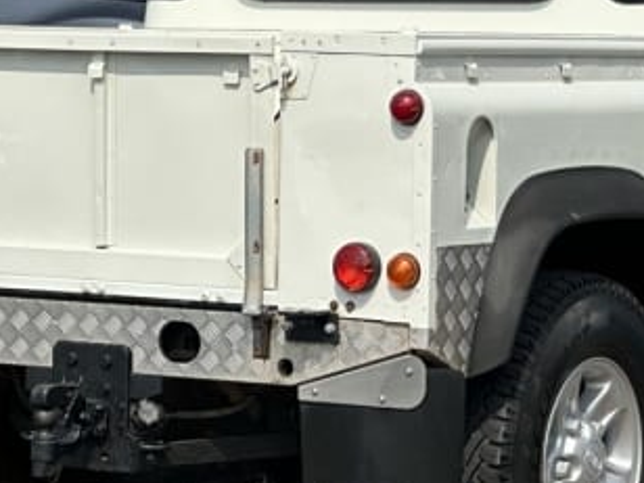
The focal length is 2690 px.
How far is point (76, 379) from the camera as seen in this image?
6.36m

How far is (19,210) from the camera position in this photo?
6.49 metres

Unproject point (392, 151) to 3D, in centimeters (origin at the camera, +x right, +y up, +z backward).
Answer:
(15, 20, -594)

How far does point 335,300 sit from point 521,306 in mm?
442

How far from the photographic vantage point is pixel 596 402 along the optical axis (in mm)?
6621

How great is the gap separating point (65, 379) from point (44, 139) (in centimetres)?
58

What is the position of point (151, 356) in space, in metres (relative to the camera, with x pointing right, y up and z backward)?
(-0.40, -0.27, -6.32)

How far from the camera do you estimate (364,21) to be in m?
7.72

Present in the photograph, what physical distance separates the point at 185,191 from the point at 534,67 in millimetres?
900

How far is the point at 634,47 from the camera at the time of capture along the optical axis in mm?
6856

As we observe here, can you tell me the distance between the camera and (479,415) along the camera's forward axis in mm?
6240

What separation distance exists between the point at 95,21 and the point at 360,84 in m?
6.02

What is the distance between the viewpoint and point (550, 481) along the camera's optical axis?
6459mm

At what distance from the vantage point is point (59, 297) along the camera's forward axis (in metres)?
6.47

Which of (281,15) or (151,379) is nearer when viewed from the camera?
(151,379)

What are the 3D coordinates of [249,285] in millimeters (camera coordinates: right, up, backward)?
(-164, -100, -6119)

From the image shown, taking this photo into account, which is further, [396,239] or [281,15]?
[281,15]

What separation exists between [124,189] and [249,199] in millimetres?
391

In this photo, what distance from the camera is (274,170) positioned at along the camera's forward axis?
6098 mm

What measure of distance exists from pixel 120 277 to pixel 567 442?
3.80 feet
